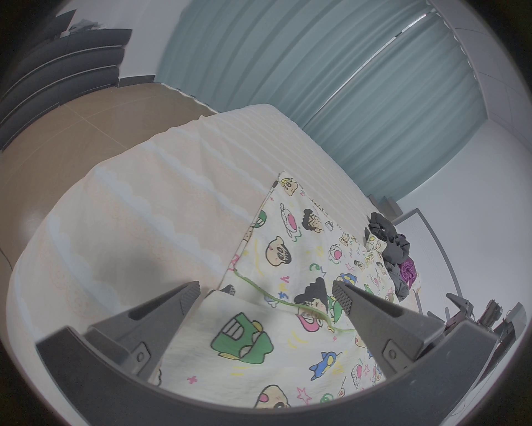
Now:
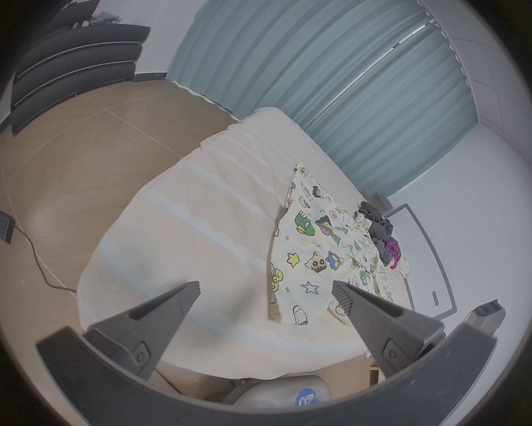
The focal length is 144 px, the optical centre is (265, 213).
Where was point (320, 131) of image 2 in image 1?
[321, 130]
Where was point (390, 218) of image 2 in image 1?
[399, 224]
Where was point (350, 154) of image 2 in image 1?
[355, 154]
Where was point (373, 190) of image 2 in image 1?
[380, 194]
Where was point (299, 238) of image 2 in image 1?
[229, 372]
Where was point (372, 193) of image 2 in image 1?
[380, 197]
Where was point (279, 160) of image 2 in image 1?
[243, 170]
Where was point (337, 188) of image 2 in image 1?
[342, 200]
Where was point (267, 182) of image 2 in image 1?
[189, 226]
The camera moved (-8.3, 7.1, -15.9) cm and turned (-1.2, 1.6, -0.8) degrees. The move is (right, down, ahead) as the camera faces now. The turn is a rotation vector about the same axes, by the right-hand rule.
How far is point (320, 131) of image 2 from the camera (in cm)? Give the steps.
Match in image 1: (321, 130)
Lens distortion: too large to triangulate
Estimated depth ~ 138.5 cm
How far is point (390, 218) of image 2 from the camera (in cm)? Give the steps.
Match in image 1: (399, 224)
Lens distortion: too large to triangulate
Estimated depth ~ 159.9 cm
